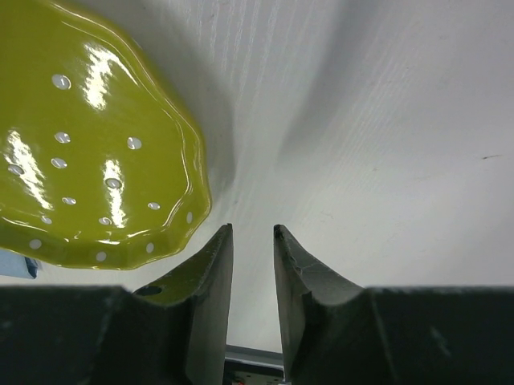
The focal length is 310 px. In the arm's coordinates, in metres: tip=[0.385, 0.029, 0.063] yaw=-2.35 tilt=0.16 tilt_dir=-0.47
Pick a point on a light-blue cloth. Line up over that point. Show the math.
Light-blue cloth: pixel (14, 265)
Where the gripper would land: (257, 165)
Error right in the image: about -0.212 m
Error up in the image: about -0.115 m
Image right, in the arm's axes = (cos(yaw), sin(yaw)) = (cos(-2.35), sin(-2.35)) = (-0.703, -0.711)
Image up, in the arm's axes = (-sin(yaw), cos(yaw)) = (0.711, -0.703)
Move = error right * image right + error up * image up = -0.212 * (-0.703, -0.711) + (-0.115) * (0.711, -0.703) = (0.067, 0.232) m
Goal = tip + move = (0.385, 0.029) + (0.067, 0.232) = (0.452, 0.261) m
Distance to move = sqrt(0.067^2 + 0.232^2) = 0.241 m
Lined up before moving (within 0.02 m)? 0.241 >= 0.02, so no
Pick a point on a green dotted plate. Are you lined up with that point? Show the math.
Green dotted plate: pixel (104, 186)
Where the gripper would land: (257, 165)
Error right in the image: about -0.094 m
Error up in the image: about -0.014 m
Image right, in the arm's axes = (cos(yaw), sin(yaw)) = (cos(-2.35), sin(-2.35)) = (-0.703, -0.711)
Image up, in the arm's axes = (-sin(yaw), cos(yaw)) = (0.711, -0.703)
Move = error right * image right + error up * image up = -0.094 * (-0.703, -0.711) + (-0.014) * (0.711, -0.703) = (0.056, 0.077) m
Goal = tip + move = (0.385, 0.029) + (0.056, 0.077) = (0.441, 0.106) m
Distance to move = sqrt(0.056^2 + 0.077^2) = 0.095 m
Lined up (within 0.02 m)? 0.095 >= 0.02, so no
